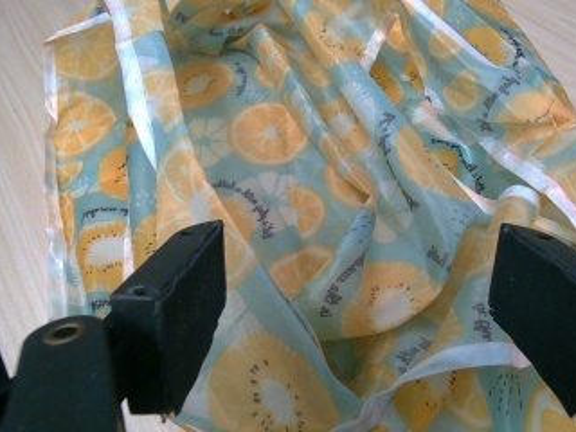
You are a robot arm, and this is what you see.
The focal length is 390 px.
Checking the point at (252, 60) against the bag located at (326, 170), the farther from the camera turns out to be the point at (252, 60).
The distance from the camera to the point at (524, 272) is 0.081 metres.
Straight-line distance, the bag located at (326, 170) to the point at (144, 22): 0.116 metres.
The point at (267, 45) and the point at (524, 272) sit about 0.210 metres from each other.
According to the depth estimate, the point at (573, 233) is 0.153 metres from the camera.
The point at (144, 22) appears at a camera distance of 0.170 metres.
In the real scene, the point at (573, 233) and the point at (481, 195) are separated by 0.059 metres, point to point.
